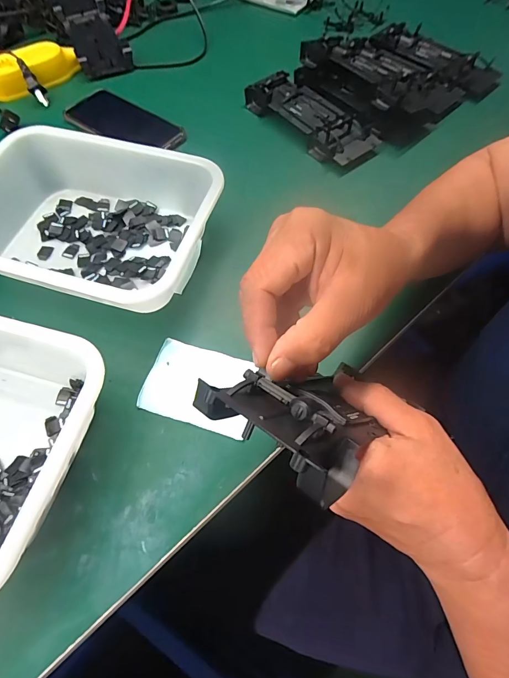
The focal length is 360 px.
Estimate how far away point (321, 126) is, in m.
0.468
